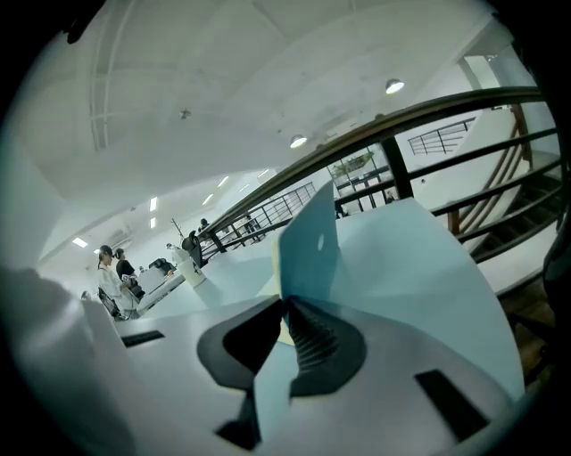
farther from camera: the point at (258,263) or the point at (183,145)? point at (183,145)
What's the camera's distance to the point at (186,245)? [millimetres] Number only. 1191
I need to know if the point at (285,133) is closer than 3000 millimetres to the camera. No
